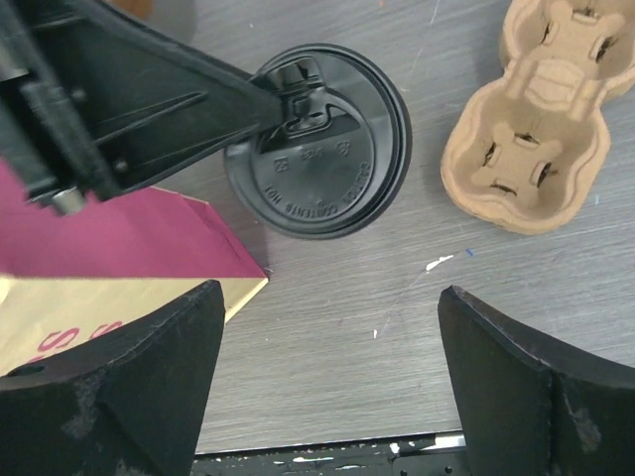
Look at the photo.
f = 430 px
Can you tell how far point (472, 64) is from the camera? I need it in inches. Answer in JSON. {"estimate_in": 15}
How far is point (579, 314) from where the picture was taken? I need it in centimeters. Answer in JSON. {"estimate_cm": 35}
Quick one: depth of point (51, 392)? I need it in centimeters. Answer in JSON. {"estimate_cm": 6}
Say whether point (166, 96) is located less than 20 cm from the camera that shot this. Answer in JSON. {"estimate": true}
